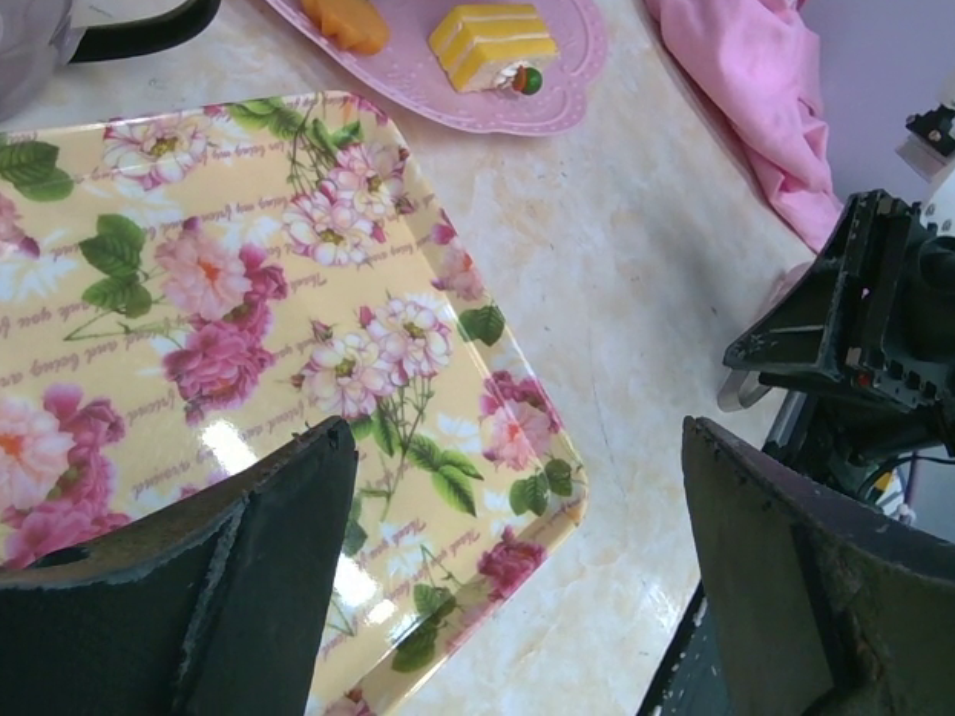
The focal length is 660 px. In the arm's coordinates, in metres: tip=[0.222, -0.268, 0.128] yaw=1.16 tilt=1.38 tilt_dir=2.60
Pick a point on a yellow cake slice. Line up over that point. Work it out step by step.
Yellow cake slice: at (489, 42)
Spot straight below the gripper: (329, 521)
Error right in the picture ~ 0.037 m
Error up in the picture ~ 0.236 m
Picture right, in the arm's axes = (cos(yaw), sin(yaw)) = (cos(1.16), sin(1.16)) = (0.399, 0.917)
Picture up, in the arm's axes = (-sin(yaw), cos(yaw)) = (-0.917, 0.399)
Move = error right * picture right + error up * picture up = 0.037 * (0.399, 0.917) + 0.236 * (-0.917, 0.399) = (-0.202, 0.128) m
New position = tip + move = (0.222, -0.268) + (-0.202, 0.128) = (0.020, -0.140) m
Length of the move = sqrt((-0.202)**2 + 0.128**2) = 0.239 m
Lined up before moving (within 0.02 m)? 0.239 >= 0.02, so no
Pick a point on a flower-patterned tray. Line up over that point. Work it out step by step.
Flower-patterned tray: at (160, 285)
Spot straight below the gripper: (329, 521)
Error right in the picture ~ -0.072 m
Error up in the picture ~ 0.068 m
Picture right, in the arm's axes = (cos(yaw), sin(yaw)) = (cos(1.16), sin(1.16)) = (0.399, 0.917)
Picture up, in the arm's axes = (-sin(yaw), cos(yaw)) = (-0.917, 0.399)
Move = error right * picture right + error up * picture up = -0.072 * (0.399, 0.917) + 0.068 * (-0.917, 0.399) = (-0.091, -0.039) m
New position = tip + move = (0.222, -0.268) + (-0.091, -0.039) = (0.131, -0.307) m
Length of the move = sqrt((-0.091)**2 + (-0.039)**2) = 0.099 m
Lined up before moving (within 0.02 m)? 0.099 >= 0.02, so no
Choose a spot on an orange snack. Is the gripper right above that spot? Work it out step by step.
Orange snack: at (341, 11)
Spot straight below the gripper: (329, 521)
Error right in the picture ~ -0.035 m
Error up in the picture ~ 0.215 m
Picture right, in the arm's axes = (cos(yaw), sin(yaw)) = (cos(1.16), sin(1.16)) = (0.399, 0.917)
Picture up, in the arm's axes = (-sin(yaw), cos(yaw)) = (-0.917, 0.399)
Move = error right * picture right + error up * picture up = -0.035 * (0.399, 0.917) + 0.215 * (-0.917, 0.399) = (-0.211, 0.054) m
New position = tip + move = (0.222, -0.268) + (-0.211, 0.054) = (0.011, -0.214) m
Length of the move = sqrt((-0.211)**2 + 0.054**2) = 0.218 m
Lined up (within 0.02 m)? 0.218 >= 0.02, so no
